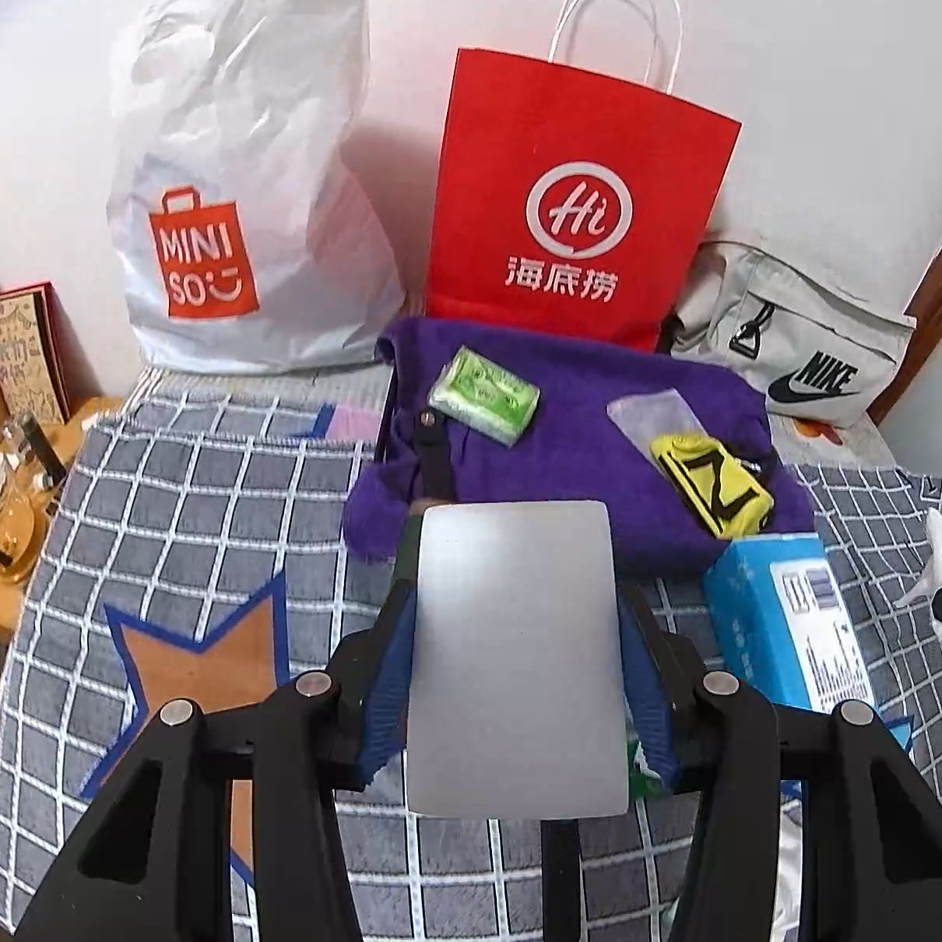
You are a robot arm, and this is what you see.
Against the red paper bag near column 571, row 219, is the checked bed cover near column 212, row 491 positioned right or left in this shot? left
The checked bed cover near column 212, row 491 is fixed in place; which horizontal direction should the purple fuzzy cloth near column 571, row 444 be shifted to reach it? left
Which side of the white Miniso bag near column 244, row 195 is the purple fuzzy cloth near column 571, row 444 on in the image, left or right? right
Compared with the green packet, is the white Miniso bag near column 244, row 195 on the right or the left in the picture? left
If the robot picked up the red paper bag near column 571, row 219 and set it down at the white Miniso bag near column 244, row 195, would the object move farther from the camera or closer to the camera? closer
